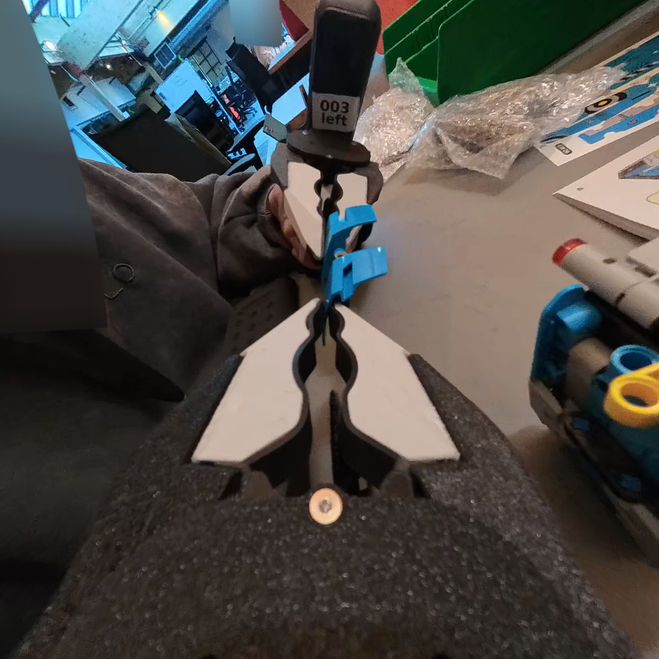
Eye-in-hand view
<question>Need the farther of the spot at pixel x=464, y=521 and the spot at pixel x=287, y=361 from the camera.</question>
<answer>the spot at pixel x=287, y=361</answer>
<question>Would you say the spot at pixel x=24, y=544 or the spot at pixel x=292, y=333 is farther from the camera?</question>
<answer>the spot at pixel x=24, y=544</answer>
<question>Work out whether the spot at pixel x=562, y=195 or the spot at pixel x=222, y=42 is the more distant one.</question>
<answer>the spot at pixel x=222, y=42</answer>
